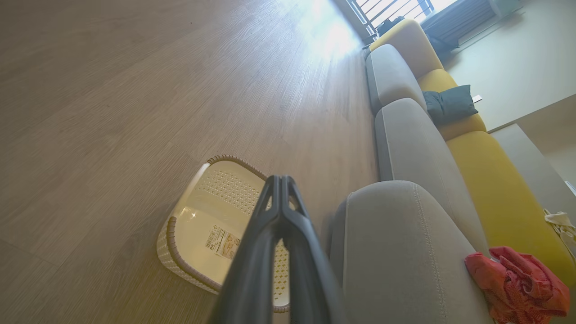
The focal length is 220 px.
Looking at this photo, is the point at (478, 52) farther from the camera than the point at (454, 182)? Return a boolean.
true

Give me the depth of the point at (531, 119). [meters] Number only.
1.75

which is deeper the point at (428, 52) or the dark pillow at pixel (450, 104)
point at (428, 52)

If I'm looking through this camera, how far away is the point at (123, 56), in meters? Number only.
0.55

